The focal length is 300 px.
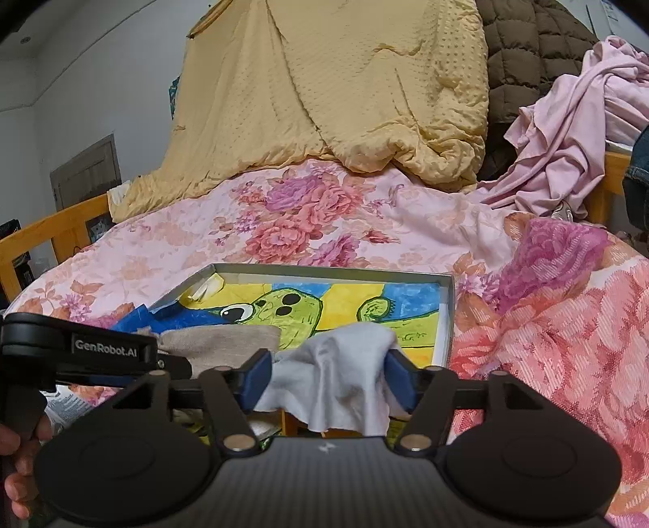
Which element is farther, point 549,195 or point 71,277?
point 71,277

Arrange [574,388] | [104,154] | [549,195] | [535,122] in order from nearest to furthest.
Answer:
[574,388], [549,195], [535,122], [104,154]

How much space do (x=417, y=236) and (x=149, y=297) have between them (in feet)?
1.440

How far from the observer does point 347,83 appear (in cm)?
77.3

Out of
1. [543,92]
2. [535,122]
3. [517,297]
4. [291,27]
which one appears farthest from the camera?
[291,27]

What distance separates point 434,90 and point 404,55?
236 mm

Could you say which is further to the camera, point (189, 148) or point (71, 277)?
point (189, 148)

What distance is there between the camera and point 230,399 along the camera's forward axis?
7.4 cm

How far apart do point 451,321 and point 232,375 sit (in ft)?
0.689

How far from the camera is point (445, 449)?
52mm

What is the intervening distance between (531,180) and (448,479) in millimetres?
467

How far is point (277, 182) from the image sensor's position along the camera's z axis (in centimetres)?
69.5

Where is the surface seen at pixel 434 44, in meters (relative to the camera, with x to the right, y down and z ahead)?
(0.276, -0.620, 0.566)

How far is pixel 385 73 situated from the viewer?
749mm

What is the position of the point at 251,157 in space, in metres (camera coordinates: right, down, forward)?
(-0.204, -0.328, 0.731)

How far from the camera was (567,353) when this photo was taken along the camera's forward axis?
0.149 meters

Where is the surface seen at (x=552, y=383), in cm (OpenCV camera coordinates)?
(14.4, 6.5, 14.6)

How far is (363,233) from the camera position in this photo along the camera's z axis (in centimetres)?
48.1

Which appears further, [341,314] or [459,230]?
[459,230]

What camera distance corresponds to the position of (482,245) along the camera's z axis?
1.092ft

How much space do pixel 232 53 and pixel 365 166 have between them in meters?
0.814

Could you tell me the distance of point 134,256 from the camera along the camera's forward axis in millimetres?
506

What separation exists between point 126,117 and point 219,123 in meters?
0.901
